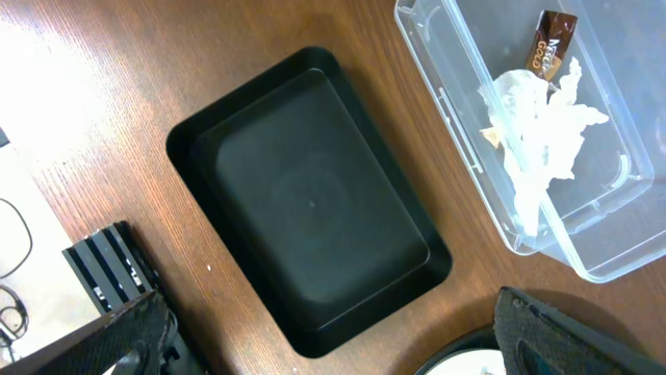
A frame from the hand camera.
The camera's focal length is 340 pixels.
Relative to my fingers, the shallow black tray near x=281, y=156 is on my left.
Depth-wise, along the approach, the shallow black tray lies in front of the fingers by 271 millimeters.
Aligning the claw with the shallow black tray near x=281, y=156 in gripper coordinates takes 57 millimeters to the left and 57 millimeters down.
